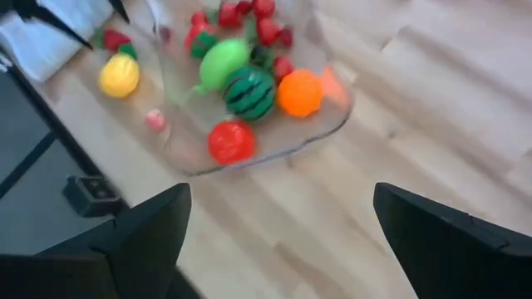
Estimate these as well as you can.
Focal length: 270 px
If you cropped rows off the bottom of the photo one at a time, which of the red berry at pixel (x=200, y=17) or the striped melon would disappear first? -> The striped melon
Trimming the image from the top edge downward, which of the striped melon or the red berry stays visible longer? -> The striped melon
